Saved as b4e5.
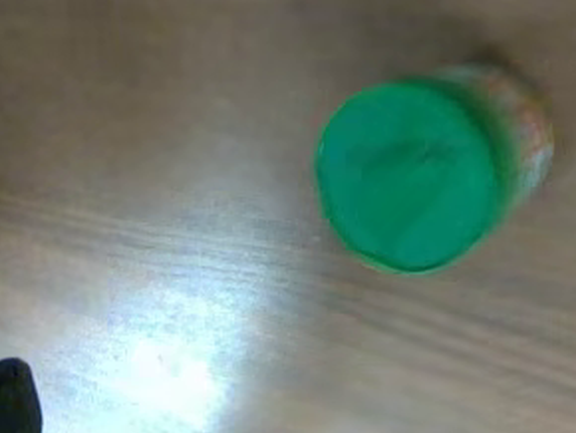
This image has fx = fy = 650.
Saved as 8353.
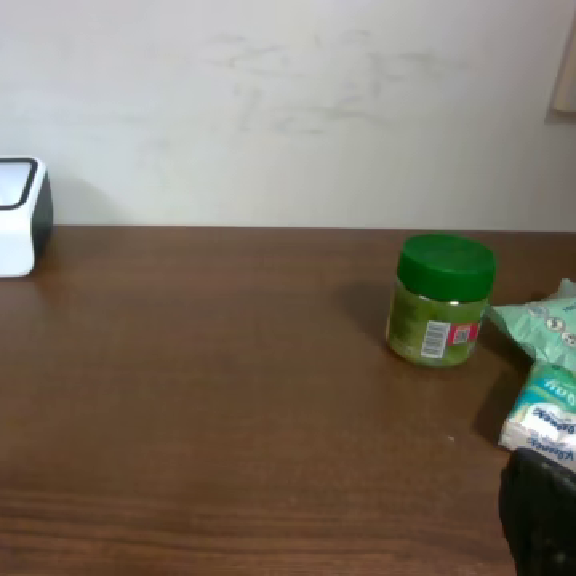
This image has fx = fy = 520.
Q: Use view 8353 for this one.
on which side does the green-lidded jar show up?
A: right
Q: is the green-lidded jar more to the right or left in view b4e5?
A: right
